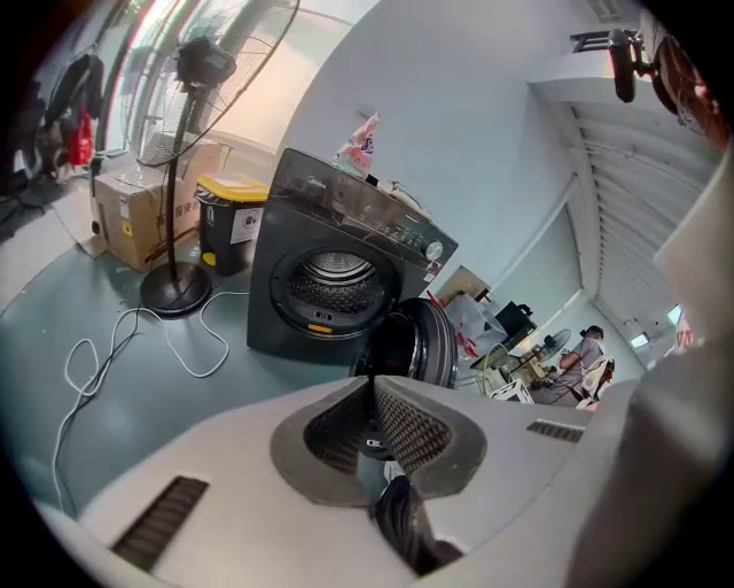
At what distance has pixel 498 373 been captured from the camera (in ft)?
8.069

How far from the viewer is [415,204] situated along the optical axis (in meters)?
0.509

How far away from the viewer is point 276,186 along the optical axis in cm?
34.9

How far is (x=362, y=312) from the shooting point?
0.739 m

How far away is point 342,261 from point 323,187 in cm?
30.2

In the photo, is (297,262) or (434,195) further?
(434,195)

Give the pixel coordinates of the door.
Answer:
(407, 343)

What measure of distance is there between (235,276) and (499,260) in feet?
7.635

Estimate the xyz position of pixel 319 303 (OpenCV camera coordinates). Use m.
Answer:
(-0.205, 0.051, 0.693)

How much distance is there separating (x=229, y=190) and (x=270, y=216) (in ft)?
1.768

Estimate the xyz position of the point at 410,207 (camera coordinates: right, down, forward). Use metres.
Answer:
(0.127, -0.264, 0.502)

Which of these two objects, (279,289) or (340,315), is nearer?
(279,289)

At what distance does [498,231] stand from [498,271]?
510mm

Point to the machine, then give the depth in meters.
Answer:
(334, 275), 0.673 meters

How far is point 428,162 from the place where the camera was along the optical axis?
3.131 ft

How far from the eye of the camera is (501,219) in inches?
50.06

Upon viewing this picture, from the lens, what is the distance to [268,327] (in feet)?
2.075

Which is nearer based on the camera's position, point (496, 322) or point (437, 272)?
point (437, 272)

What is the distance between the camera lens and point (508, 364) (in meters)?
2.860
